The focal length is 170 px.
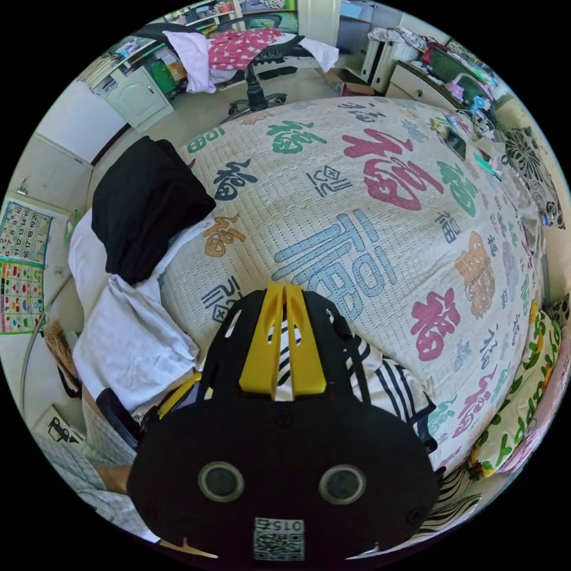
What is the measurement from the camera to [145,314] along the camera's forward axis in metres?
0.172

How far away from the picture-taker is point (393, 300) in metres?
0.218

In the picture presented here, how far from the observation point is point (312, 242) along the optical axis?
22.3cm

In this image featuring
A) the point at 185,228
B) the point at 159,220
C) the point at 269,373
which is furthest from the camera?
the point at 185,228

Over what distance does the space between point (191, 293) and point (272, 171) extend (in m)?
0.231

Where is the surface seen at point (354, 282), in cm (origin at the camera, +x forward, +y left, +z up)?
(22.0, -9.4, 1.1)

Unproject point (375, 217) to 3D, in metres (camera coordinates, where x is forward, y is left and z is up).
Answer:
(0.219, -0.136, 0.112)

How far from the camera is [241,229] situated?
22.6 cm

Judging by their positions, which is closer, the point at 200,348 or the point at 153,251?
the point at 153,251

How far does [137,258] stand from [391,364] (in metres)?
0.387

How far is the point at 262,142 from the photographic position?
232 mm

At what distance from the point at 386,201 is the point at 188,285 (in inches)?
13.34

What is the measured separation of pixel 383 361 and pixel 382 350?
18 millimetres

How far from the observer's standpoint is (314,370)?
0.212ft

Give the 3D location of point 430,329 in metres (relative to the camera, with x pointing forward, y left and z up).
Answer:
(0.214, -0.242, -0.064)

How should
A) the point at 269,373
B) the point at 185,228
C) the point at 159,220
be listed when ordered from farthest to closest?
the point at 185,228
the point at 159,220
the point at 269,373

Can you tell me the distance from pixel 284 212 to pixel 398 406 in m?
0.374

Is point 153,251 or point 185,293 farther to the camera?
point 185,293

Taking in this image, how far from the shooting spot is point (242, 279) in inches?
8.83

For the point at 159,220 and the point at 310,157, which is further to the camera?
the point at 310,157

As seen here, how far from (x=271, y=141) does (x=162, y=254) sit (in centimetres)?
26.6

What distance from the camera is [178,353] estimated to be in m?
0.190

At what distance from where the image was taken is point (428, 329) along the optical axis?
214mm
